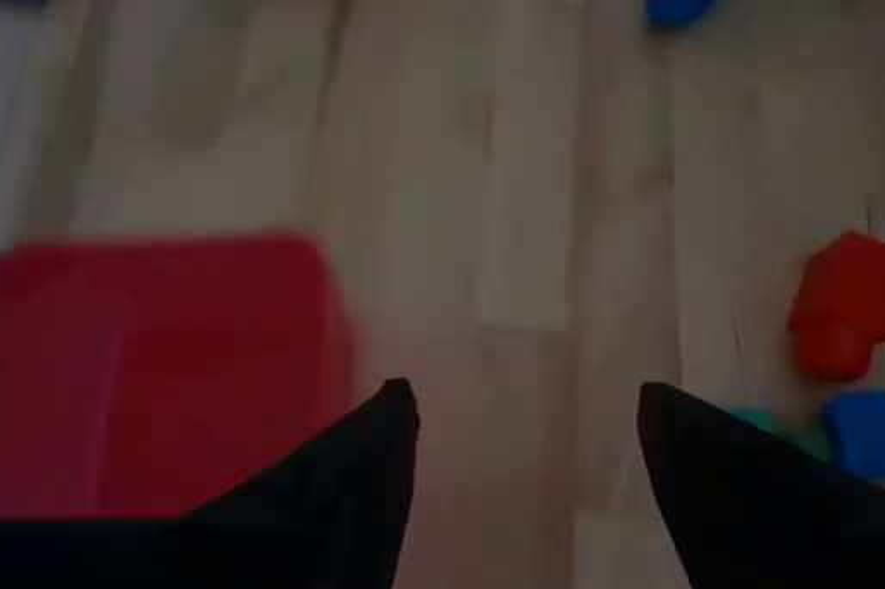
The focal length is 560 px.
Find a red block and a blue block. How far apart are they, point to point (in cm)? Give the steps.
Red block: pixel (851, 307), depth ≈ 22.0 cm
Blue block: pixel (858, 412), depth ≈ 20.9 cm
Difference across the image ≈ 4.0 cm
Depth difference = 22.0 - 20.9 = 1.1 cm
Distance = √(difference across the image² + depth difference²) = √(4.0² + 1.1²) = 4.1 cm
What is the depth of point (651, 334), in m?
0.252
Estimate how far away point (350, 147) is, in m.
0.284
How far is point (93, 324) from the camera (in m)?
0.236
